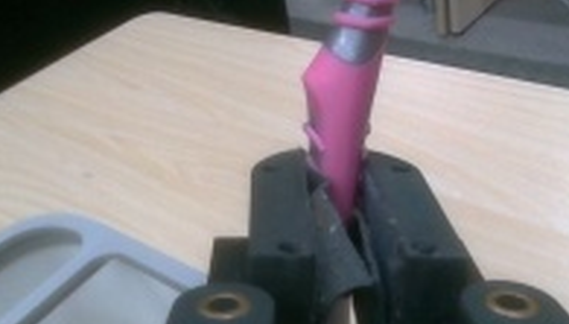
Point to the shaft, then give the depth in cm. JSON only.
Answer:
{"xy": [351, 89], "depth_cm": 8.3}

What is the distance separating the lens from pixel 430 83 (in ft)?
1.387

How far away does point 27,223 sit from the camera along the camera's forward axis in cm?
19.2

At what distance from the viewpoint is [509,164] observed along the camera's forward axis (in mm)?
343

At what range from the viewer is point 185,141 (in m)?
0.425

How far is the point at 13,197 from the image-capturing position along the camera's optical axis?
1.351 ft

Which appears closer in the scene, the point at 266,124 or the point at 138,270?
the point at 138,270

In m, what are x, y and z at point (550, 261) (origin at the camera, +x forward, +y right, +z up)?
(0.286, 0.119, -0.044)

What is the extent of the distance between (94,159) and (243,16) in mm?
939

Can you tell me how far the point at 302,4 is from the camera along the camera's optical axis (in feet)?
7.060

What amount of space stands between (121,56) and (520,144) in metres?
0.347

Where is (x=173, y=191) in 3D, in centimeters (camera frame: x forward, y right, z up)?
(38.2, -6.7, -1.8)

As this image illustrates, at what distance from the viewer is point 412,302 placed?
2.86 inches

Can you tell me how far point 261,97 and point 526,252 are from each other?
219mm

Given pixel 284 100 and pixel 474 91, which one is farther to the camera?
pixel 284 100

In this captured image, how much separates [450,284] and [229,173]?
0.318 m

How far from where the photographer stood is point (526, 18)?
1.753 m

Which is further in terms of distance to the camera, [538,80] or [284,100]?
[538,80]
